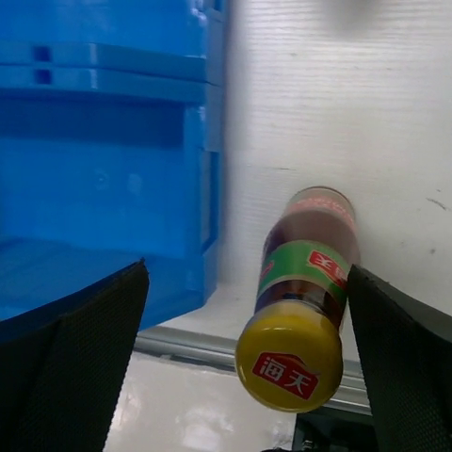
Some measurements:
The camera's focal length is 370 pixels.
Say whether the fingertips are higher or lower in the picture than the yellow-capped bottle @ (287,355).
In the picture, the fingertips appear higher than the yellow-capped bottle @ (287,355).
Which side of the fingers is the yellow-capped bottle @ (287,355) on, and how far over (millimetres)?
Roughly 14 mm right for the yellow-capped bottle @ (287,355).
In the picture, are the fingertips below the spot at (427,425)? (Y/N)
N.
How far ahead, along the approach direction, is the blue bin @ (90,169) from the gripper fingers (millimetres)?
Around 158 mm to go.
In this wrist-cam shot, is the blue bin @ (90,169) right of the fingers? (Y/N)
N.
